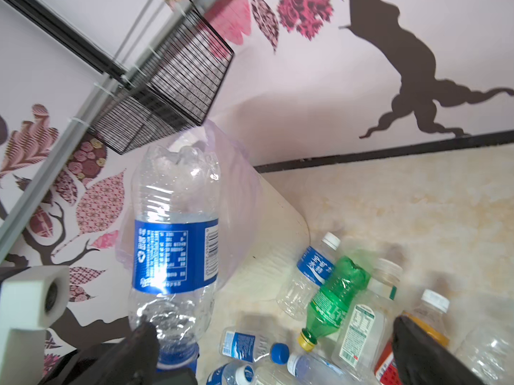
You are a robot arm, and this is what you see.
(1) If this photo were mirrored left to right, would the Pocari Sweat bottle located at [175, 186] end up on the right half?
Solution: yes
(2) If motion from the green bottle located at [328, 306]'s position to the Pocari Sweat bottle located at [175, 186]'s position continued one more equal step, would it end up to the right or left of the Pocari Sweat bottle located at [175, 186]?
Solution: left
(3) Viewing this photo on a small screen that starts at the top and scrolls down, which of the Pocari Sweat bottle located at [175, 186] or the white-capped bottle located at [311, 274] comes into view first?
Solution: the Pocari Sweat bottle
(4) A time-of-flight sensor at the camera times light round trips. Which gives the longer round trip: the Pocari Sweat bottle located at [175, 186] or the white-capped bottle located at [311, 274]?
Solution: the white-capped bottle
